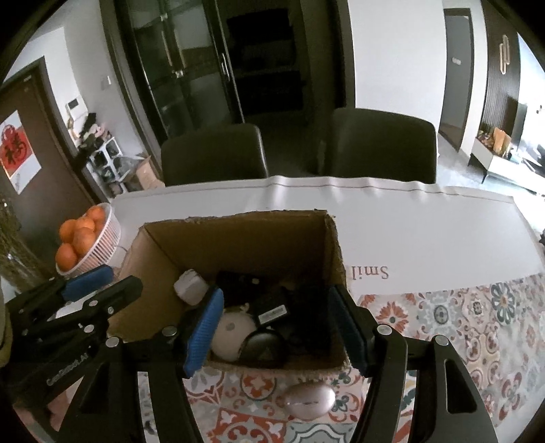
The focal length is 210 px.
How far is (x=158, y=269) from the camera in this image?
260mm

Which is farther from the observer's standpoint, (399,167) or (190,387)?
(399,167)

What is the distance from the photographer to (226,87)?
3.537ft

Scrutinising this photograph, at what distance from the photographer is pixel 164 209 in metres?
0.507

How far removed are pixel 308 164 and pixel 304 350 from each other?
1566mm

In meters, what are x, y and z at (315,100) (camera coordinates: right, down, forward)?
(0.269, -0.912, 1.204)

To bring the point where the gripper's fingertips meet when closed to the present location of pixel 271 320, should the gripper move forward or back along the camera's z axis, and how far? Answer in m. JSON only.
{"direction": "forward", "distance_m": 0.116}

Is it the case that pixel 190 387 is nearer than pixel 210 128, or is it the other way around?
pixel 190 387

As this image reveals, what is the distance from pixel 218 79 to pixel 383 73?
1001mm

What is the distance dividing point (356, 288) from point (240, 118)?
1.343 m

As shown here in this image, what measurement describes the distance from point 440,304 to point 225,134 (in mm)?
625

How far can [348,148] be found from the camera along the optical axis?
58.2 cm

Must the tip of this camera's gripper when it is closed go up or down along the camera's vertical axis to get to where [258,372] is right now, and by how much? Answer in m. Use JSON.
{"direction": "down", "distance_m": 0.054}

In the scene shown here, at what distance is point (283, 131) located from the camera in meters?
1.416

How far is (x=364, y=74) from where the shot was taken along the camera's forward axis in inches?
32.27

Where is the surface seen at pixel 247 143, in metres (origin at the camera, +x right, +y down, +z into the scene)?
(-0.075, -0.244, 0.523)

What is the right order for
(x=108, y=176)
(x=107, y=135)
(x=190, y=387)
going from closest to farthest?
1. (x=190, y=387)
2. (x=107, y=135)
3. (x=108, y=176)

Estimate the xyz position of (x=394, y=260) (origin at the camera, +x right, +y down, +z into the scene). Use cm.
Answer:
(20.1, 4.3, 31.5)

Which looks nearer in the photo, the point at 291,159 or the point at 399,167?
the point at 399,167

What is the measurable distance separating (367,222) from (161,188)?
0.589 metres

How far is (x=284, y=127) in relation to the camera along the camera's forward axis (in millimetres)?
1395

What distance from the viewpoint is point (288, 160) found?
161.3cm

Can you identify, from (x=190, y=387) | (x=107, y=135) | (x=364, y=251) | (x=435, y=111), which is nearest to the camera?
(x=190, y=387)

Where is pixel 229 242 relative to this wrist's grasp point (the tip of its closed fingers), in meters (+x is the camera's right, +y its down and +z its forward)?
(-0.055, -0.028, 0.115)

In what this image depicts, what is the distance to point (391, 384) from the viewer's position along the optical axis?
45 mm

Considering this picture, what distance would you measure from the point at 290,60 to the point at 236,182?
1107 millimetres

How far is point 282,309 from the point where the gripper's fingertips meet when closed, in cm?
13.1
